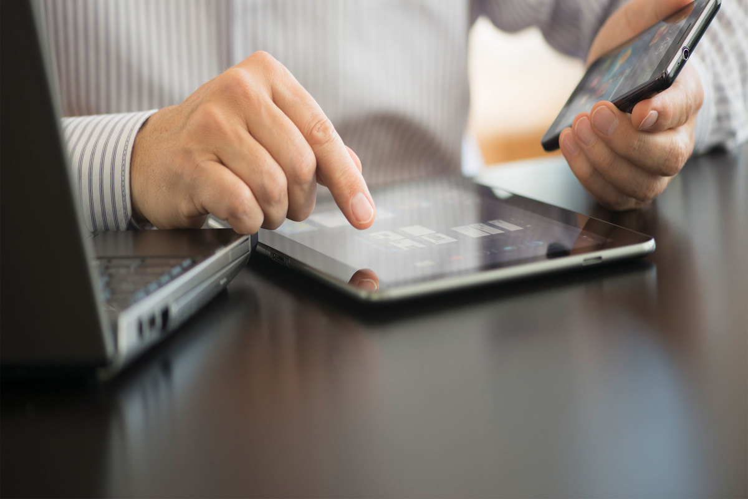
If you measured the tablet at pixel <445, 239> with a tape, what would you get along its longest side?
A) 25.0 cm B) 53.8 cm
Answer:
A
